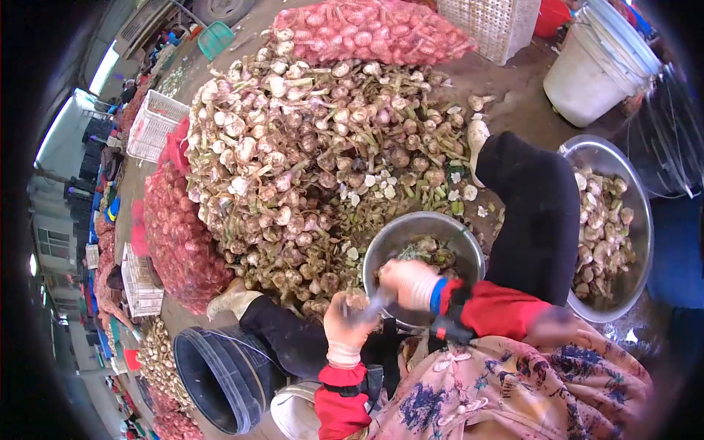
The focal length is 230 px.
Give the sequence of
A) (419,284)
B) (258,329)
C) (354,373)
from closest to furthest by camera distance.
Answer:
1. (354,373)
2. (419,284)
3. (258,329)

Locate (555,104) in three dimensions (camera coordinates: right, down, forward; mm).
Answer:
(729, -488, 584)

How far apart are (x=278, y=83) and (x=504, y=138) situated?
579mm

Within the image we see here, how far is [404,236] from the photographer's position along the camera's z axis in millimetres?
690

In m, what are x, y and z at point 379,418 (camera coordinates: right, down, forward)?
(0.008, 0.253, 0.221)

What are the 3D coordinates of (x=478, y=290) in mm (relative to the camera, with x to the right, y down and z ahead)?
(173, 106, 334)

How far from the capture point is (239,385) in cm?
39.3

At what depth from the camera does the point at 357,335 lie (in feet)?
1.09

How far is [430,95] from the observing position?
2.439 feet

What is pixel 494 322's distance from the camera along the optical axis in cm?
27.2

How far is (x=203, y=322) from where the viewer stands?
96.7 cm

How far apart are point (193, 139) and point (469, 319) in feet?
2.71

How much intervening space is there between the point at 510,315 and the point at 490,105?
80.4 cm

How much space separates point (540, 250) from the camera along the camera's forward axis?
0.849ft

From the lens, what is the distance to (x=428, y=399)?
0.22 m

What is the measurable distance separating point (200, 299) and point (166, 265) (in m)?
0.20

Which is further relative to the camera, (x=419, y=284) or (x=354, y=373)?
(x=419, y=284)

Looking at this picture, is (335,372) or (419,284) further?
(419,284)

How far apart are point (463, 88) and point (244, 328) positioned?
3.894 ft

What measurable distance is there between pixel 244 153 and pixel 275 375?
2.136ft

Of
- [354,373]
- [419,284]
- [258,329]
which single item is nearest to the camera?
[354,373]

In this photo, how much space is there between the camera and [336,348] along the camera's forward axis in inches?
13.28
